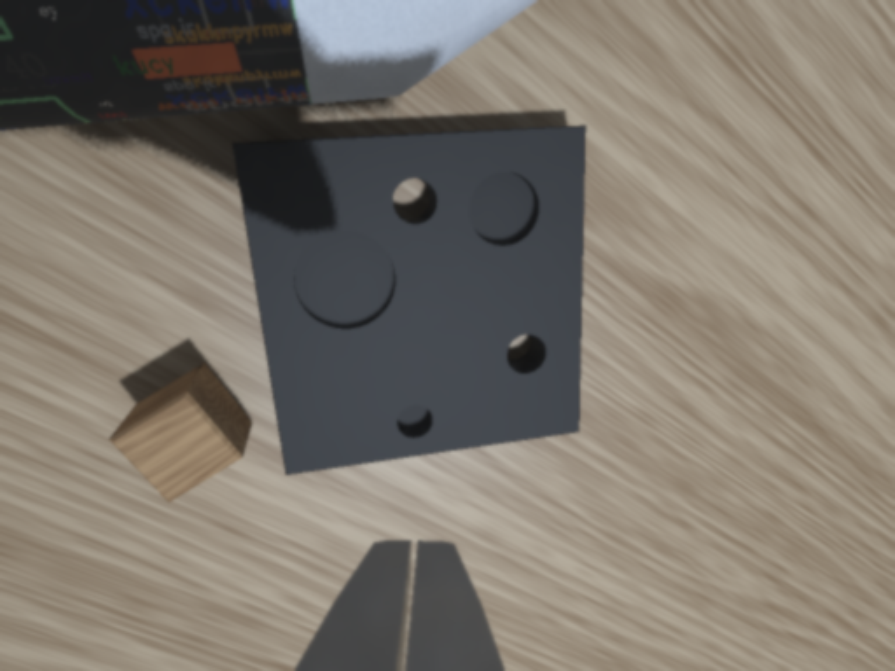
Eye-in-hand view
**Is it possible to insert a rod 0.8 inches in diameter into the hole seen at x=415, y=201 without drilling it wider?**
No.

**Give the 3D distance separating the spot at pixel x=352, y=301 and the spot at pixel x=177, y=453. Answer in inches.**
2.6

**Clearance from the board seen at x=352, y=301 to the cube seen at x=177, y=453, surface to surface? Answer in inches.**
0.4

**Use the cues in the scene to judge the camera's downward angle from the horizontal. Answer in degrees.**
69

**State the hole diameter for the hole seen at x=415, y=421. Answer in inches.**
0.5

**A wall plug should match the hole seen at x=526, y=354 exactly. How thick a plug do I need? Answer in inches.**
0.5

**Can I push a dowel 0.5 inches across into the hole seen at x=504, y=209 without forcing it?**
Yes.

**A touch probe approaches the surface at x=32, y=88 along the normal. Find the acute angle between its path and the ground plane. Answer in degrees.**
31

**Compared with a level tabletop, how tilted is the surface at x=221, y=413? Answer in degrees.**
90

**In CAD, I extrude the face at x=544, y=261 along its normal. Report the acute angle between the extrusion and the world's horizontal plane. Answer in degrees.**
90

